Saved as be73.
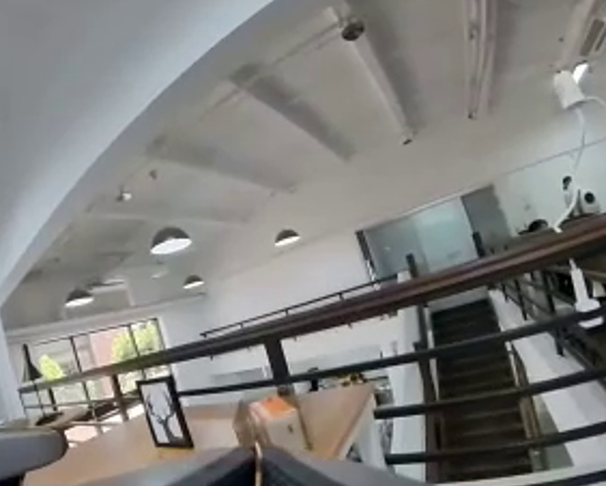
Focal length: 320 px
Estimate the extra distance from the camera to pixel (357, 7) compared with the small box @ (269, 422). With the small box @ (269, 422) set to zero depth, pixel (357, 7) sits at 2.68 m.
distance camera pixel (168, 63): Pixel (168, 63) is at a depth of 1.45 m.
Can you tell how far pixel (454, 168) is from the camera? From where the picture was taken, pixel (454, 168) is about 6.50 m away.
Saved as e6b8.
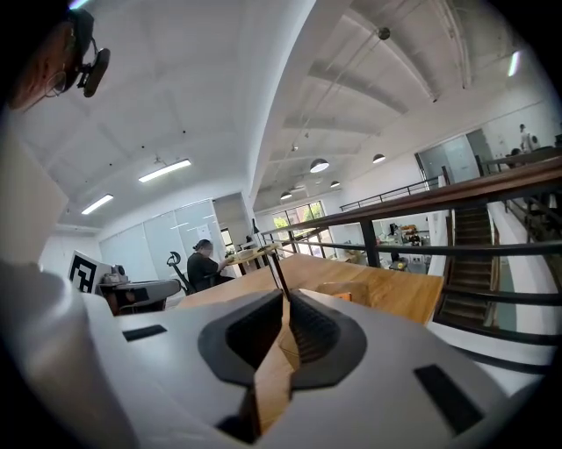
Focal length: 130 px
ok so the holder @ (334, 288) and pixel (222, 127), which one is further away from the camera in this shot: Measured from the camera, the farther of the holder @ (334, 288) and pixel (222, 127) is pixel (222, 127).
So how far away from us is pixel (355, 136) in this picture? Along the camera's viewing axis, pixel (355, 136) is 4.37 m out.
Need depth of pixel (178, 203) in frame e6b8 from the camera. In camera coordinates, pixel (178, 203) in frame e6b8 has a depth of 3.25 m.
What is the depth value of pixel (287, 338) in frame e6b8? The camera's distance to pixel (287, 338) in frame e6b8 comes out to 0.29 m.
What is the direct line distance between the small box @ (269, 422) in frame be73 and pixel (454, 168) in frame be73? The distance of the small box @ (269, 422) in frame be73 from pixel (454, 168) in frame be73 is about 6.99 m.
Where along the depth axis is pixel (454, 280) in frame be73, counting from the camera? The camera sees pixel (454, 280) in frame be73 at a depth of 0.94 m.
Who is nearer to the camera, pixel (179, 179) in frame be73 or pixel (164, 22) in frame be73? Between pixel (179, 179) in frame be73 and pixel (164, 22) in frame be73, the one closer to the camera is pixel (164, 22) in frame be73.
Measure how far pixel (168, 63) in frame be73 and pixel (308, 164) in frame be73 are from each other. A string stretched from pixel (168, 63) in frame be73 to pixel (308, 164) in frame be73 would measure 5.48 m.
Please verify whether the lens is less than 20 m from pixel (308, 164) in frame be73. Yes.
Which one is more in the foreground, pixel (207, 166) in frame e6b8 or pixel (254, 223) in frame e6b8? Measured from the camera, the closer of pixel (207, 166) in frame e6b8 and pixel (254, 223) in frame e6b8 is pixel (254, 223) in frame e6b8.
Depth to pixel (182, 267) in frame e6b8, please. In camera coordinates, pixel (182, 267) in frame e6b8 has a depth of 3.04 m.
